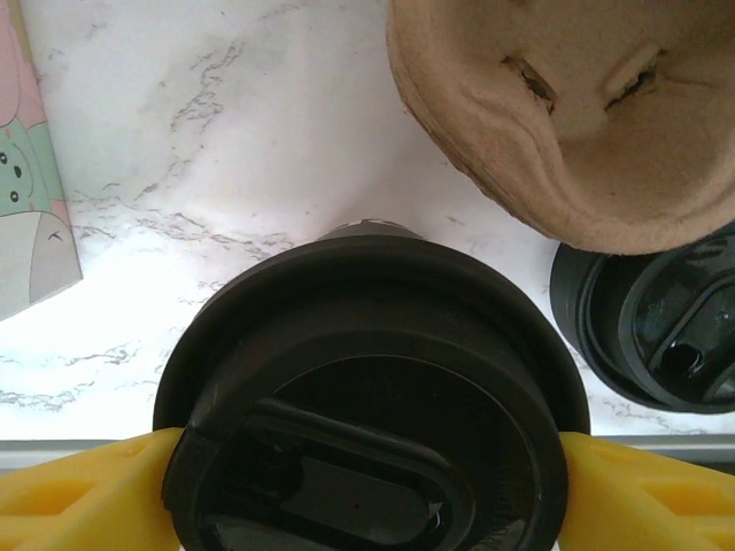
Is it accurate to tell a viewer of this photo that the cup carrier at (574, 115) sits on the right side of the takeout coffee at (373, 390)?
yes
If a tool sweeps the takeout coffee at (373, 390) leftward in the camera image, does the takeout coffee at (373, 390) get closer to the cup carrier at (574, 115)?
no
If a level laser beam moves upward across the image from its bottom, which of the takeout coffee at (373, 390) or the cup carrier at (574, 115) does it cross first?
the takeout coffee
